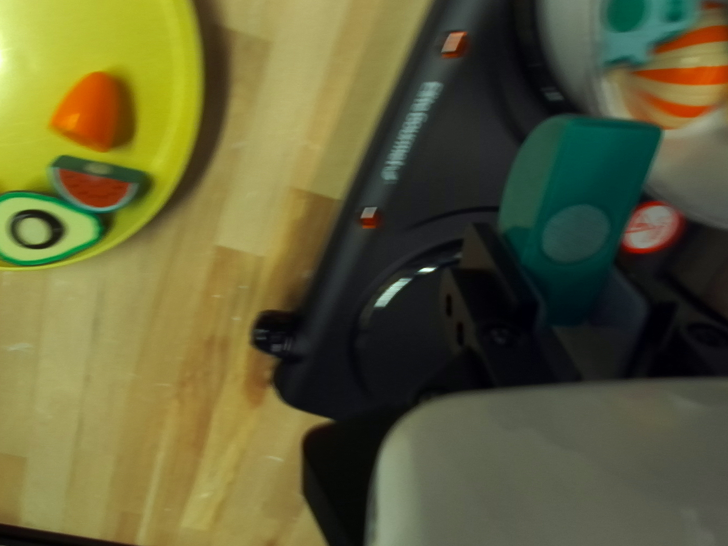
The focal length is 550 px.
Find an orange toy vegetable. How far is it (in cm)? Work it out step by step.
Pixel: (85, 120)
Opposite edges: (76, 142), (112, 78)
Size in the image = sqrt((112 - 76)**2 + (142 - 78)**2) = 73 px
Actual size ~ 4.2 cm
Distance = focal length * actual size / size in the image = 550 * 4.2 / 73 = 31.6 cm
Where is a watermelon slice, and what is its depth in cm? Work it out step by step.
Pixel: (99, 186)
Opposite edges: (50, 178), (135, 194)
Size in the image = sqrt((135 - 50)**2 + (194 - 178)**2) = 86 px
Actual size ~ 5.1 cm
Distance = focal length * actual size / size in the image = 550 * 5.1 / 86 = 32.6 cm
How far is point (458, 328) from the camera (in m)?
0.134
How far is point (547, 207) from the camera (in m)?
0.128
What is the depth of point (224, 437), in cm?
46.9
